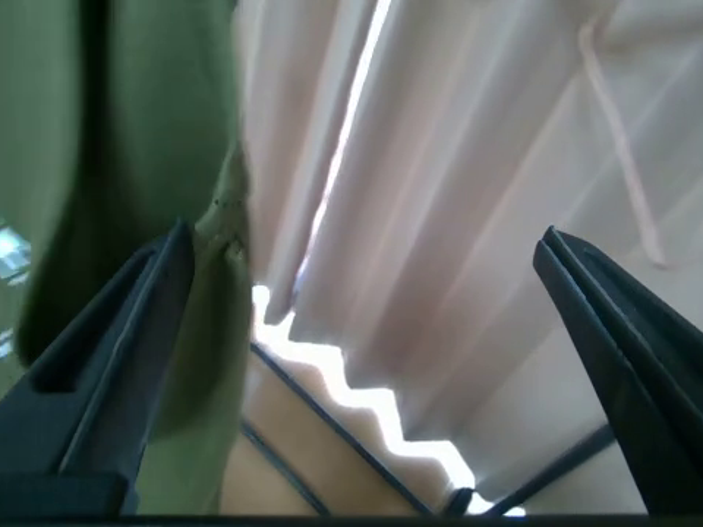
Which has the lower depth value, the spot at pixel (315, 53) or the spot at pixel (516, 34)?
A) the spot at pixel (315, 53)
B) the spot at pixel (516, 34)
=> B) the spot at pixel (516, 34)
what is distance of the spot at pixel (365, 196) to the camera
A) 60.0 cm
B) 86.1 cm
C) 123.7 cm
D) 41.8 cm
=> B) 86.1 cm
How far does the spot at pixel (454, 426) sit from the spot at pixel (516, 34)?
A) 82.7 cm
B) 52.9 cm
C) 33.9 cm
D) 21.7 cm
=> A) 82.7 cm
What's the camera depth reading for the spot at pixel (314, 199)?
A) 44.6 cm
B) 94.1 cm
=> B) 94.1 cm
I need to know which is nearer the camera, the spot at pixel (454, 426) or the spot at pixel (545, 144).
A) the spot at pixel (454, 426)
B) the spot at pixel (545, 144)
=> B) the spot at pixel (545, 144)
